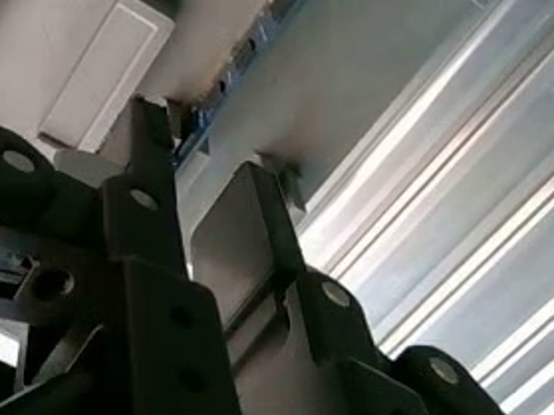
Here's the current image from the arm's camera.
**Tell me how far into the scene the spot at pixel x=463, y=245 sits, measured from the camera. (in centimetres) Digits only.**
29.4

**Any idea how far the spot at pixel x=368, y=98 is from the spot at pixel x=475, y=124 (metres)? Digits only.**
0.039

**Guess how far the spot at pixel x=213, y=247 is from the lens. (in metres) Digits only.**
0.158

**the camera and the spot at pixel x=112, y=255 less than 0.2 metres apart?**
Yep

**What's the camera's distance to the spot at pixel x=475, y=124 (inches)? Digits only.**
10.6

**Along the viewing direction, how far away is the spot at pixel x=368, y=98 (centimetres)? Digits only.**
25.6

